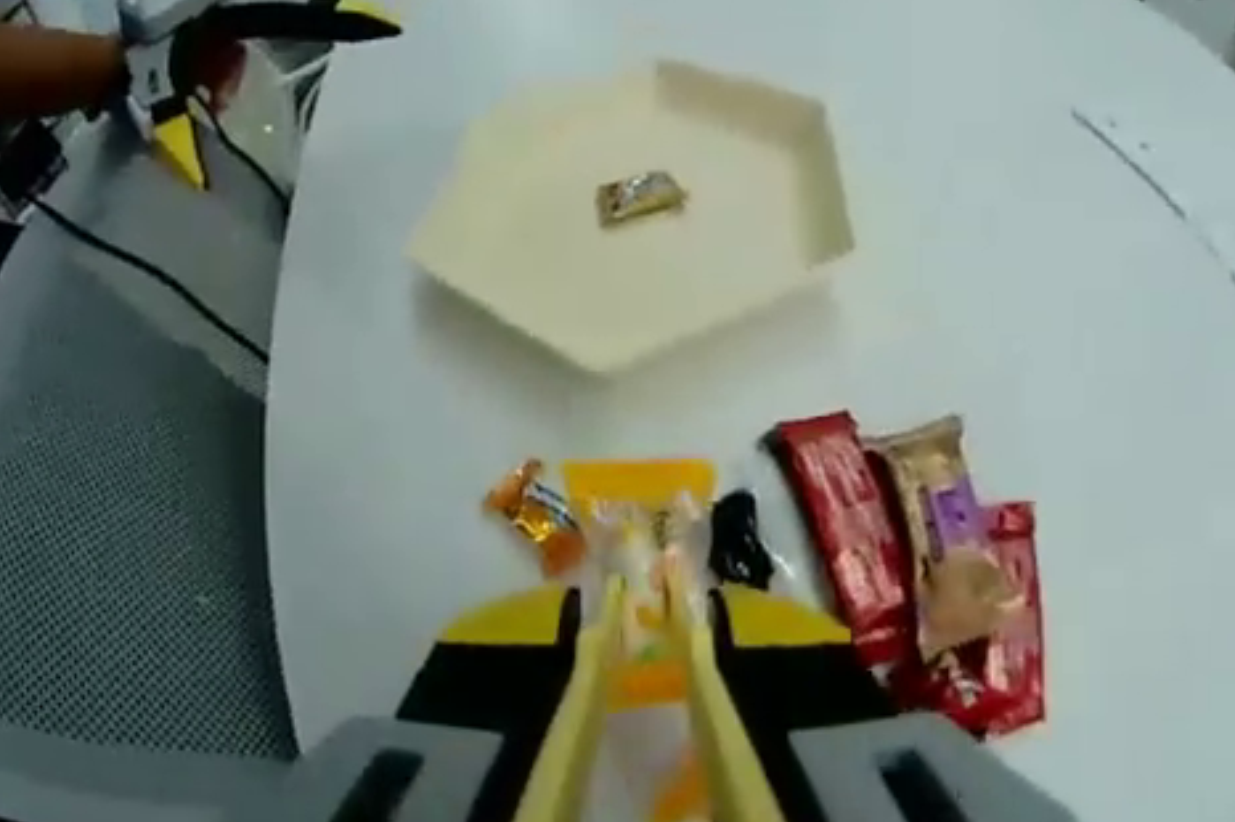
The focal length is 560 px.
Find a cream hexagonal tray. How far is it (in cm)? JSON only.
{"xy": [515, 237], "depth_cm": 27.8}
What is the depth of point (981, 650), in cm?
13.3
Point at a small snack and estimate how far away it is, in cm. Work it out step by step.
Pixel: (640, 197)
Opposite edges: (596, 208), (678, 186)
Apparent size = sqrt((678 - 596)^2 + (208 - 186)^2) = 85 px
Real size: about 4.3 cm
Distance = focal length * real size / apparent size = 560 * 4.3 / 85 = 28.3 cm
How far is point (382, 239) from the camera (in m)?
0.301
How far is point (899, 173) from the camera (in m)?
0.284
